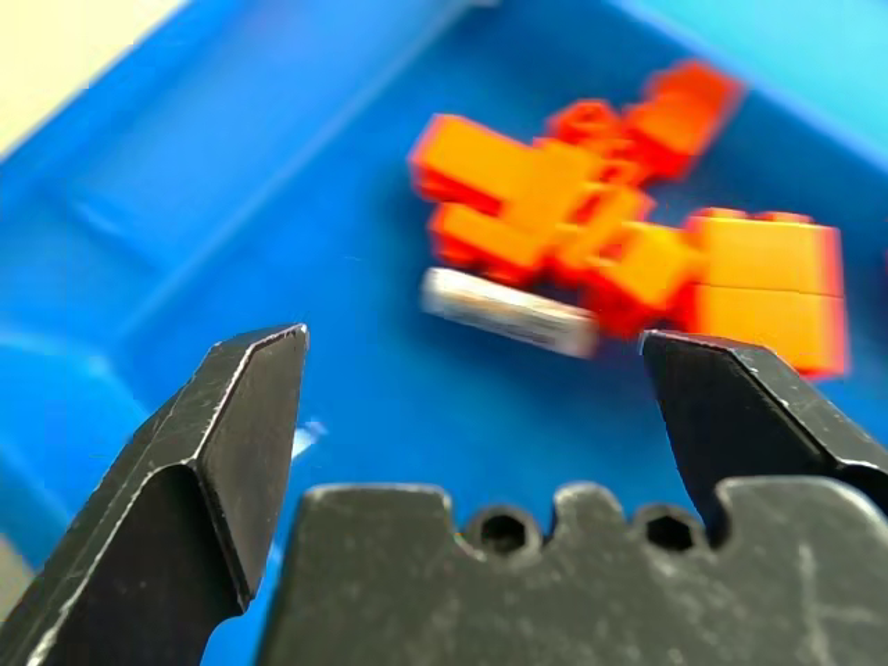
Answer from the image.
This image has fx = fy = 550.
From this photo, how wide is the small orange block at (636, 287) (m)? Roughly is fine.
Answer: 0.02 m
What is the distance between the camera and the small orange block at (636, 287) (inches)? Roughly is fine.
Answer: 5 in
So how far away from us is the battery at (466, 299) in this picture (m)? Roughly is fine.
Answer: 0.15 m
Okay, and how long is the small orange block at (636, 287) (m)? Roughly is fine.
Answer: 0.03 m
